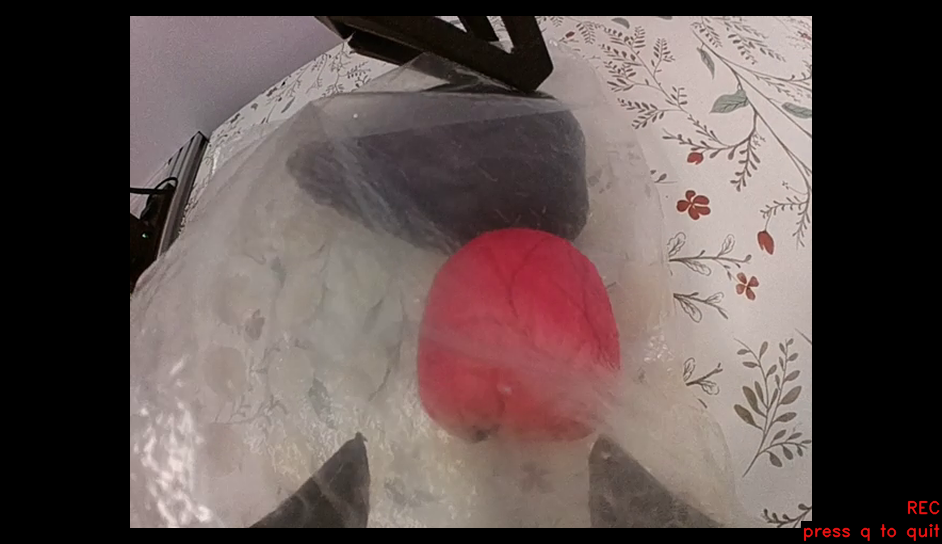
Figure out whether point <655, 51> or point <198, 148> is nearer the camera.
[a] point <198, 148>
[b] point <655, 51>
b
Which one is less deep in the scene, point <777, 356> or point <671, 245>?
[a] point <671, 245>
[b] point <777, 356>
b
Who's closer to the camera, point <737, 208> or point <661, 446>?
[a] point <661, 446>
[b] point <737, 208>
a
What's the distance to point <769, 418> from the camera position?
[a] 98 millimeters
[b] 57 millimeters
a
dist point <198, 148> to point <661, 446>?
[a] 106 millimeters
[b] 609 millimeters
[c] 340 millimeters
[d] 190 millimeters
b
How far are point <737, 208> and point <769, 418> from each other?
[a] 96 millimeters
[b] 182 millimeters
a
